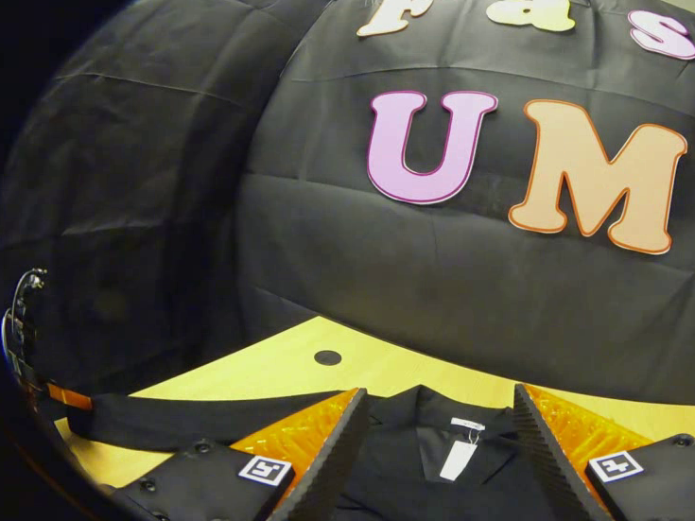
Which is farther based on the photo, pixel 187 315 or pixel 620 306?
pixel 187 315

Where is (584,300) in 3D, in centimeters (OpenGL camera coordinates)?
(45.2, -8.1, -47.0)

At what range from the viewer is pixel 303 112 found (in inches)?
34.06

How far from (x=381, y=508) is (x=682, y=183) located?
79.1cm

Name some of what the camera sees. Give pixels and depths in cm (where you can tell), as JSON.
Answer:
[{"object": "black booth wall", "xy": [499, 295], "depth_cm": 57.6}, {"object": "white tag", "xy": [457, 460], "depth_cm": 30.5}, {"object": "sleeve", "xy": [187, 418]}]

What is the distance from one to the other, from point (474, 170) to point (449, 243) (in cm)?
18.5

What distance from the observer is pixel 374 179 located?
0.73m

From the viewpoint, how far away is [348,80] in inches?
30.29

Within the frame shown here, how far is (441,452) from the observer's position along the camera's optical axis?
1.070ft

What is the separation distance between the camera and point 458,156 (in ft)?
2.00

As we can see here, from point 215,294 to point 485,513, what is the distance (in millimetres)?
1074

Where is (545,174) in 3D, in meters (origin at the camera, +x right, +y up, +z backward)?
(0.370, 0.204, -0.499)

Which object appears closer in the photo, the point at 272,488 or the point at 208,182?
the point at 272,488

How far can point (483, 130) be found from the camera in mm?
567

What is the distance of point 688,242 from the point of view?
324mm

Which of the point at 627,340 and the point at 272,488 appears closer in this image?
the point at 272,488

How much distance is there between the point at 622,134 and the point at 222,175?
1.09m

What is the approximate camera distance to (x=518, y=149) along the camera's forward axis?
0.53 metres
